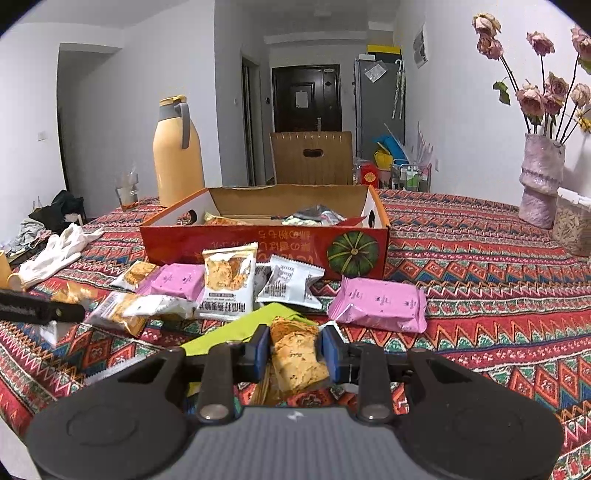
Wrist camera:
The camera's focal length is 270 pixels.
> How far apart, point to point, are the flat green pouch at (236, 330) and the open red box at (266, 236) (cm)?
12.5 cm
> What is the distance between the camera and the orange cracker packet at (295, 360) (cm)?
12.0 cm
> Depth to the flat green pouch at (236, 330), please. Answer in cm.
22.3 cm
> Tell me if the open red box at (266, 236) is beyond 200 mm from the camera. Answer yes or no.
Yes
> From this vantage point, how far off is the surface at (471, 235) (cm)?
44.2 cm
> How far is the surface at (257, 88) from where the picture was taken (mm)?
3540 mm
